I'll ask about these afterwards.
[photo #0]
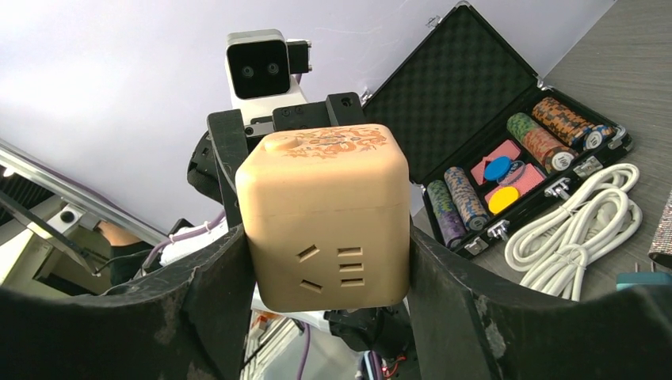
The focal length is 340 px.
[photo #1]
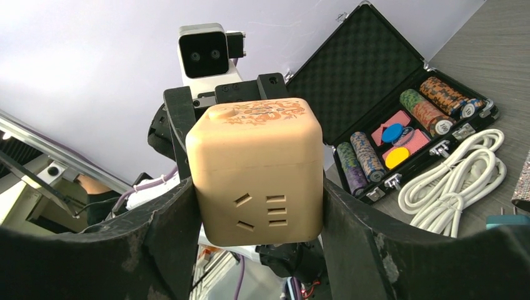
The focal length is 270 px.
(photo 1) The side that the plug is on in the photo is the right.
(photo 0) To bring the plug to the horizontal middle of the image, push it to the left.
